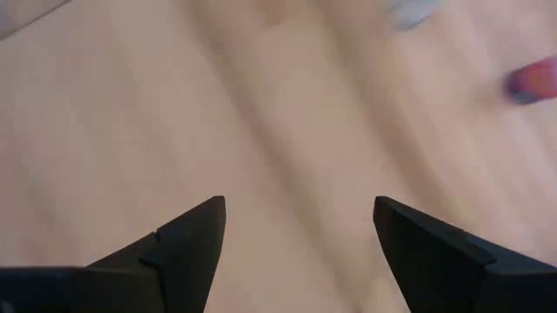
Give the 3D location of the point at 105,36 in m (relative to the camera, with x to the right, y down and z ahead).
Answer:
(-0.157, -0.111, 0.258)

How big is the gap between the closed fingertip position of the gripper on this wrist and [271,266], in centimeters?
16.6

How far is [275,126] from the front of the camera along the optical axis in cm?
29.8

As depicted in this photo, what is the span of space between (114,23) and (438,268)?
30.6 centimetres

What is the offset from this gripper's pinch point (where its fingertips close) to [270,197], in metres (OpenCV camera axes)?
(-0.017, 0.017, 0.147)

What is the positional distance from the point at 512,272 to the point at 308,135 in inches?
9.77

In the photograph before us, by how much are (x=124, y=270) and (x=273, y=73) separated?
0.273 meters

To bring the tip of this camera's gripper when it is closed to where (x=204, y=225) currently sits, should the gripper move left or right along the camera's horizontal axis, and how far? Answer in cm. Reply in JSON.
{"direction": "left", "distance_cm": 3.2}

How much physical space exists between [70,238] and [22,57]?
17.3 centimetres

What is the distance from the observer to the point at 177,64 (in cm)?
25.8

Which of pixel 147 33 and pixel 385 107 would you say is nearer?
pixel 147 33

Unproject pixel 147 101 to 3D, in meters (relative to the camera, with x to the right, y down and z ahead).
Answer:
(-0.118, -0.052, 0.258)

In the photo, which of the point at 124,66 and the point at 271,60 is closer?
the point at 124,66

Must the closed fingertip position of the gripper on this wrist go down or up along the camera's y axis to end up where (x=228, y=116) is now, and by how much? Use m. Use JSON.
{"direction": "up", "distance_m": 0.056}

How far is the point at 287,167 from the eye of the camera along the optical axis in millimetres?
297

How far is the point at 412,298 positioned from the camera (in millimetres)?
84

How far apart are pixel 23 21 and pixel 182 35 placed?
19.4cm

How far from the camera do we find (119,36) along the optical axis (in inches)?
10.16

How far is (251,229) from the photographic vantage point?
0.837 feet

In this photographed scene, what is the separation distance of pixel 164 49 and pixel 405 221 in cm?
25.3

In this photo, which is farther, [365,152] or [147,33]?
[365,152]

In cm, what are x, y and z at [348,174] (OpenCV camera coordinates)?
(7.5, 1.7, 29.6)

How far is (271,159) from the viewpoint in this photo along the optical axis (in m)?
0.298

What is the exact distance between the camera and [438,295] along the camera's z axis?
0.072 metres

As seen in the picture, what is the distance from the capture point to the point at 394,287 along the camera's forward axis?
0.295m
